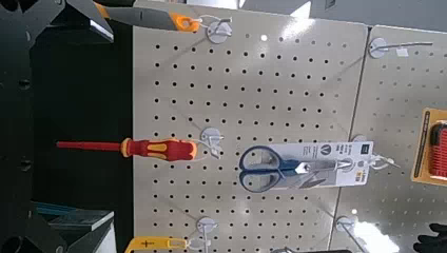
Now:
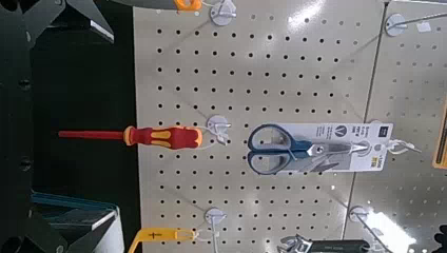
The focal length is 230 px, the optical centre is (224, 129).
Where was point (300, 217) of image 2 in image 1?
[289, 226]
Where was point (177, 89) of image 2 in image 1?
[173, 101]
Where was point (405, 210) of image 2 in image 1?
[387, 220]
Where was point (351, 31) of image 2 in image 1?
[338, 51]
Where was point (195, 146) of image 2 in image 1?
[190, 158]
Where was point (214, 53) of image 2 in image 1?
[209, 68]
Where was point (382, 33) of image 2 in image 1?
[366, 54]
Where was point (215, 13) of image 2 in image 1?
[211, 31]
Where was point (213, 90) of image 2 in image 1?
[208, 103]
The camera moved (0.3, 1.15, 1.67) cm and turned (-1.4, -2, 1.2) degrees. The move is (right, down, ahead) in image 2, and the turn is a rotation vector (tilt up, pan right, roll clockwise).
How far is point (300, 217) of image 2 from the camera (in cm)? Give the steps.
Same point in image 1: (289, 226)
Lens distortion: small
Without the rotation = (289, 226) rotated by (1.4, 2, -1.2) degrees = (299, 219)
Parallax in y = 219 - 217 = 2 px, too small to triangulate
Depth by eye: about 44.3 cm
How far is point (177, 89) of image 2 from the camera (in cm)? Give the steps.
Same point in image 1: (173, 101)
Lens distortion: small
Without the rotation = (173, 101) rotated by (1.4, 2, -1.2) degrees = (181, 96)
Parallax in y = 96 - 89 = 7 px, too small to triangulate
Depth by eye: about 37.7 cm
